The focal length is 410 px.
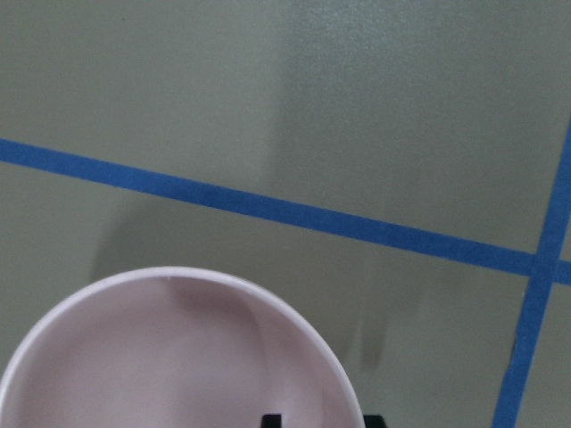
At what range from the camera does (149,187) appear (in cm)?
18.6

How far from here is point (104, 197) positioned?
0.615ft

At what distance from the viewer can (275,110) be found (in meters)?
0.181

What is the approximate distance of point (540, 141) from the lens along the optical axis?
176 mm

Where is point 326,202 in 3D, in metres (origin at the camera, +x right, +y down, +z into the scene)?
(0.018, -0.004, 0.182)

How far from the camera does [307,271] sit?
0.604 ft

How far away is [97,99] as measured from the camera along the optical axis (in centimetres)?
18.5

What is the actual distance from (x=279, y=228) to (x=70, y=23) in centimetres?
13.1

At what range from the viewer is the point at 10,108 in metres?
0.187

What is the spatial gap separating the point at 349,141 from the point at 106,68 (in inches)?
4.46

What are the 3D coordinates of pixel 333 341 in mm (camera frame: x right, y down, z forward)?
(21, 58, 185)

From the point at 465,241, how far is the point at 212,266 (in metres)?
0.112

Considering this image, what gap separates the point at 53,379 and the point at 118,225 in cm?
6.7

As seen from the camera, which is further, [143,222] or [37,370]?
[143,222]

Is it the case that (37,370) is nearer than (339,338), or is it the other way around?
(37,370)

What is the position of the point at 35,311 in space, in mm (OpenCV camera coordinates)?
(-117, 46, 192)

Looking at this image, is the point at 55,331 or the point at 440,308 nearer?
the point at 55,331

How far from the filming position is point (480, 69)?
17.6 centimetres

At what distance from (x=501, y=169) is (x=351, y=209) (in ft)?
0.217

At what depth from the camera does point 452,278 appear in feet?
0.593
